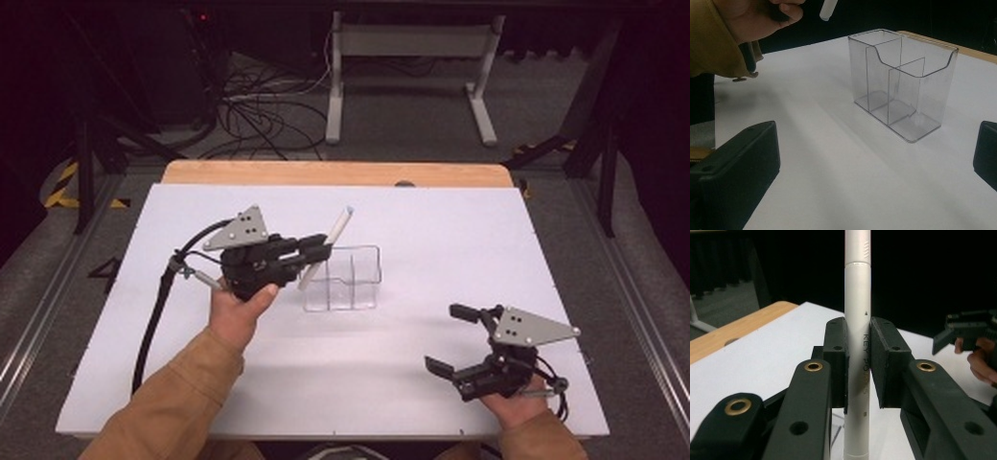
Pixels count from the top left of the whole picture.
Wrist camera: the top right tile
the holder @ (903, 82) z-depth: 21 centimeters
the holder @ (903, 82) width across: 13 centimeters
